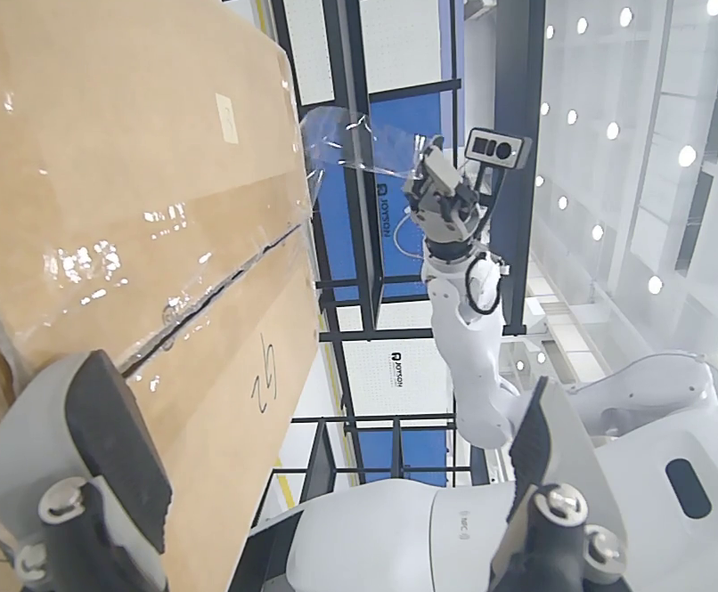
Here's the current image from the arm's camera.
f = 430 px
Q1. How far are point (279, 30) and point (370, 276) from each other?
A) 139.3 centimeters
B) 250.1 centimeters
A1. B

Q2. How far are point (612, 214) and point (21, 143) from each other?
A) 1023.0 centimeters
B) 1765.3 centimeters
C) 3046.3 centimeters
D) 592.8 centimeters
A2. D

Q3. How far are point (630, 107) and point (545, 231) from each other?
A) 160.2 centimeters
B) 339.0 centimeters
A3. A

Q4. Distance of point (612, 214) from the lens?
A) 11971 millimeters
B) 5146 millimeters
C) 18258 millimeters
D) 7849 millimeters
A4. B

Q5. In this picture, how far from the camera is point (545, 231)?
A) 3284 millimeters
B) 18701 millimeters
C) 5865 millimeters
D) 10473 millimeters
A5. C

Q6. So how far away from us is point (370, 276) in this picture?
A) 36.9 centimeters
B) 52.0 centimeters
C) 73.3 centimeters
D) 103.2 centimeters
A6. D

